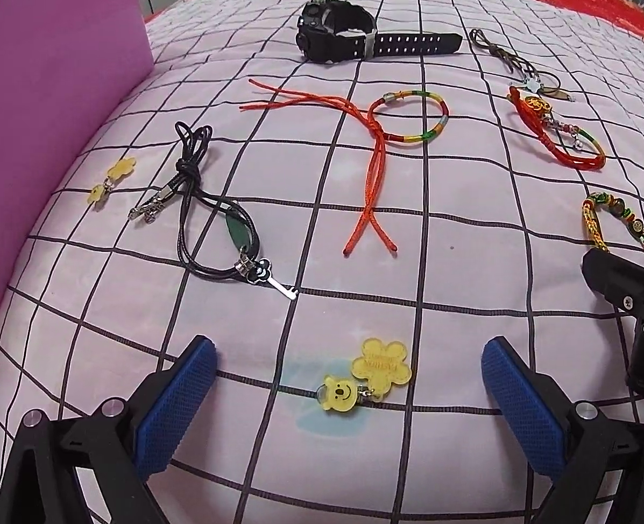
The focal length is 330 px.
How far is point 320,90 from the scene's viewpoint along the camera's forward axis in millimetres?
195

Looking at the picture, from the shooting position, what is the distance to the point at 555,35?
262mm

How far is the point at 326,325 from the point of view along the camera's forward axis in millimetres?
116

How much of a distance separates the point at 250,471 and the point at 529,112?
21.2cm

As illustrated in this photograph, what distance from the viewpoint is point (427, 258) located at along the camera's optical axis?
12.4 centimetres

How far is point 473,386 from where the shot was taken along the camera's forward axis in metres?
0.097

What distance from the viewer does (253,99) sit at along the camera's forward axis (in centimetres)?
19.5

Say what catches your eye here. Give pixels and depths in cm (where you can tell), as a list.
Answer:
- black watch (348, 34)
- key pendant (257, 272): 12.9 cm
- orange string bracelet (392, 128)
- purple bin (20, 113)
- yellow bear-and-flower charm (367, 375): 10.4 cm

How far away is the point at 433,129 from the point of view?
0.529 ft

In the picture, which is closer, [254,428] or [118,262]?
[254,428]

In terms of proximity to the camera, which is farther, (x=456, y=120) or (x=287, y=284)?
(x=456, y=120)

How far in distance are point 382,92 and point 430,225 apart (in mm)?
110

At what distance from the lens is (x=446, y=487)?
0.080m

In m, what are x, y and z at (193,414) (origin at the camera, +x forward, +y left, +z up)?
(0.091, 0.041, -0.048)

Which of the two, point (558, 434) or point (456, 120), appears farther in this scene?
point (456, 120)

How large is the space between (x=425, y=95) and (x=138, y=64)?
27.4 centimetres

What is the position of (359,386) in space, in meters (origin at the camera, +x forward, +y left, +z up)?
(0.103, -0.012, -0.041)

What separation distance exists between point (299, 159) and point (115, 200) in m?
0.109
